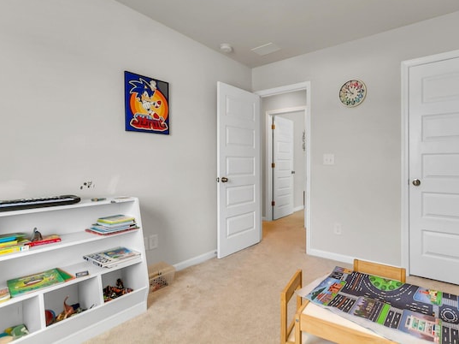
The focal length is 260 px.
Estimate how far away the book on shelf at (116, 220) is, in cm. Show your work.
Endpoints: (96, 221), (134, 218)
Real span: about 29.3 cm
Span in pixels = sqrt((134 - 96)^2 + (221 - 218)^2) = 38 px
Depth = focal length * real span / span in pixels = 260 * 29.3 / 38 = 200.5 cm
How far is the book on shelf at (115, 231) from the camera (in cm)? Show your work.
Endpoints: (85, 230), (139, 228)
Real span: about 39.3 cm
Span in pixels = sqrt((139 - 85)^2 + (230 - 228)^2) = 54 px
Depth = focal length * real span / span in pixels = 260 * 39.3 / 54 = 189.2 cm
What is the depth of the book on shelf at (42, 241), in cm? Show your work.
Endpoints: (25, 244), (61, 237)
Real span: about 22.3 cm
Span in pixels = sqrt((61 - 25)^2 + (244 - 237)^2) = 37 px
Depth = focal length * real span / span in pixels = 260 * 22.3 / 37 = 156.7 cm
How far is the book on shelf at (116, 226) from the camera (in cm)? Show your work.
Endpoints: (90, 227), (137, 226)
Real span: about 34.9 cm
Span in pixels = sqrt((137 - 90)^2 + (227 - 226)^2) = 47 px
Depth = focal length * real span / span in pixels = 260 * 34.9 / 47 = 193.1 cm
